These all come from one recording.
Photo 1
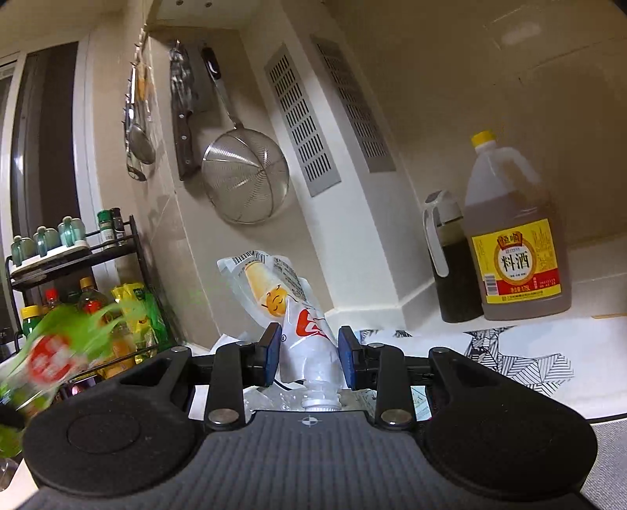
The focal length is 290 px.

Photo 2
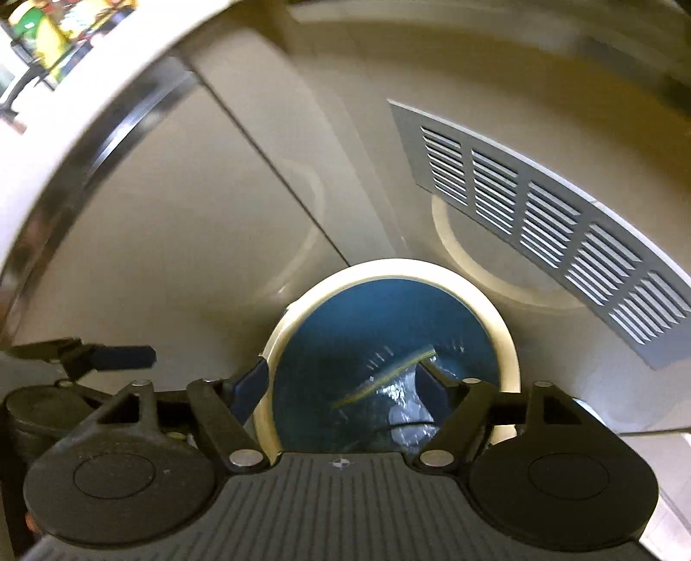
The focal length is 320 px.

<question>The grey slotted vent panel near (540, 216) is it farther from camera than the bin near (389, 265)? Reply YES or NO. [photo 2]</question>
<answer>NO.</answer>
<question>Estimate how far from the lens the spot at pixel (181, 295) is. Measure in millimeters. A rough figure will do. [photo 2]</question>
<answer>311</answer>
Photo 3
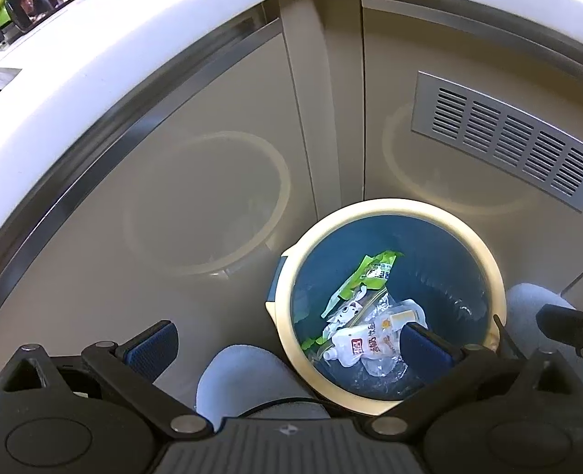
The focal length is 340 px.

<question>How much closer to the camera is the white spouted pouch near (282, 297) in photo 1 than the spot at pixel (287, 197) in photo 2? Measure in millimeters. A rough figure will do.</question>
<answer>161</answer>
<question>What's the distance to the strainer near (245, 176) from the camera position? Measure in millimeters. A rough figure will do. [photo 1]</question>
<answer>440</answer>
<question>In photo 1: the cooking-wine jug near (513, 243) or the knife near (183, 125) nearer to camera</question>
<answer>cooking-wine jug</answer>
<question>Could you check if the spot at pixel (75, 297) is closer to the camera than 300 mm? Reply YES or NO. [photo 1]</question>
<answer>NO.</answer>
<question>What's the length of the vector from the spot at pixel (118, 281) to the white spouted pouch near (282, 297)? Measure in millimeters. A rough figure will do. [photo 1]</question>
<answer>903</answer>
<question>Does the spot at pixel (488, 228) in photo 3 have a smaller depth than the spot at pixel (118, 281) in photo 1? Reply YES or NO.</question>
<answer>YES.</answer>
